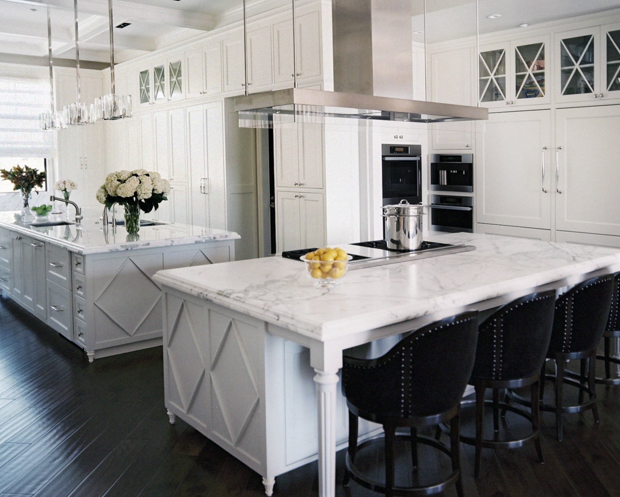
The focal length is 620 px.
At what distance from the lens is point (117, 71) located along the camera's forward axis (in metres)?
8.29

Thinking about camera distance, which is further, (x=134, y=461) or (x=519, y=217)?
(x=519, y=217)

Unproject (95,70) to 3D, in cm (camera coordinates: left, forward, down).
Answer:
(302, 876, -250)

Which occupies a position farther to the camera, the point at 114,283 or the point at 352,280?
the point at 114,283

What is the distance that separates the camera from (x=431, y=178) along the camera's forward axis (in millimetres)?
6113

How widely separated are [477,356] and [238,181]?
166 inches

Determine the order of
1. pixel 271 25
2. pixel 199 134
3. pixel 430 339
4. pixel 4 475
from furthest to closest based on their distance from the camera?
pixel 199 134
pixel 271 25
pixel 4 475
pixel 430 339

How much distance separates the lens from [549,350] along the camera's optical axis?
3006 millimetres

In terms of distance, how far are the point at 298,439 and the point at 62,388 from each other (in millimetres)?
1880

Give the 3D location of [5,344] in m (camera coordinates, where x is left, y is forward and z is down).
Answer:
(2.33, 4.84, 0.73)

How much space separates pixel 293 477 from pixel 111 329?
7.40 ft

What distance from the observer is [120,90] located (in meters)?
8.26

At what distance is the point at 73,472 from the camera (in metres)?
2.80

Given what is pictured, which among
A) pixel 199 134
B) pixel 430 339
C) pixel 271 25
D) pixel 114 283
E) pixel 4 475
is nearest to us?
pixel 430 339

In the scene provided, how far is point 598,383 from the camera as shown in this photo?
3.48m

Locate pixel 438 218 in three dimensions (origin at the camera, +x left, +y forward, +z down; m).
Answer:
(-1.29, 6.15, -0.30)

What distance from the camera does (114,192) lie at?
4.82m

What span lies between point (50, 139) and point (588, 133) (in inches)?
279

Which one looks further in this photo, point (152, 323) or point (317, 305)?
point (152, 323)

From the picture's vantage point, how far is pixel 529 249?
12.2 feet

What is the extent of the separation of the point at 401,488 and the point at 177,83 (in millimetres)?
5714

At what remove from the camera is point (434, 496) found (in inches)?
99.2

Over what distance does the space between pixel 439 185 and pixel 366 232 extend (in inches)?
44.1
